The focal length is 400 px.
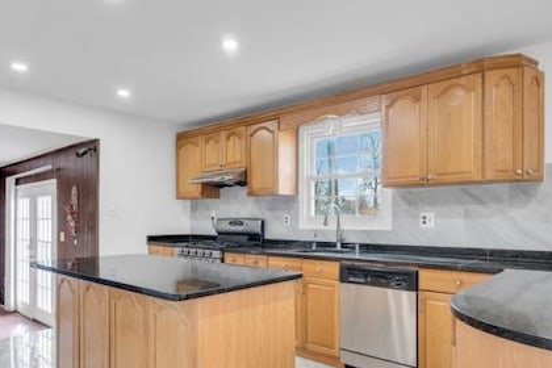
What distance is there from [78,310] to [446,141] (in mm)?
2696

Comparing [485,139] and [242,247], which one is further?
[242,247]

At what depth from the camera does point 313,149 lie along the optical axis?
13.8 ft

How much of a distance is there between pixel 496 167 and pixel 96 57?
2.98 meters

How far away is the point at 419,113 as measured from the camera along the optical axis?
121 inches

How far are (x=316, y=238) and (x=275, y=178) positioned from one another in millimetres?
742

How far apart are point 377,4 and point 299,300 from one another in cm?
230

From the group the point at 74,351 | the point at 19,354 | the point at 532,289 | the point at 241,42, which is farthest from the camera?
the point at 19,354

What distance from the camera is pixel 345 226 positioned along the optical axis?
3.87m

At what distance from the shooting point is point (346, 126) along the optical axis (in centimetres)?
386

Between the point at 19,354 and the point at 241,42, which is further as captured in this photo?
the point at 19,354

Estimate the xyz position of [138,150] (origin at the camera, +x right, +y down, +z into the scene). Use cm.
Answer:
(-164, -39, 492)

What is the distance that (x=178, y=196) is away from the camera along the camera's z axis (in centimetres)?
521

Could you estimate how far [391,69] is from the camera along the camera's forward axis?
10.9 ft

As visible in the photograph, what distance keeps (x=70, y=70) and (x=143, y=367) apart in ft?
8.42

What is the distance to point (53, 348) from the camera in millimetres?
3777

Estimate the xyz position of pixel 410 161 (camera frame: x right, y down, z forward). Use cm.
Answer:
(104, -17, 312)

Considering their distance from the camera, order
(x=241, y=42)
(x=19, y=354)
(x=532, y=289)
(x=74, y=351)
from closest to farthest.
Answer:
(x=532, y=289), (x=74, y=351), (x=241, y=42), (x=19, y=354)

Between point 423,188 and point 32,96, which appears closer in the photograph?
point 423,188

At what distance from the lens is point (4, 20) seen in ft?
8.47

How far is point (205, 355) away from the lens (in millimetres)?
1688

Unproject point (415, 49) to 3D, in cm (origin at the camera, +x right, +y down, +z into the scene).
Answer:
(100, -95, 293)

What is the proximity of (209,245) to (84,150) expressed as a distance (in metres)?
1.82
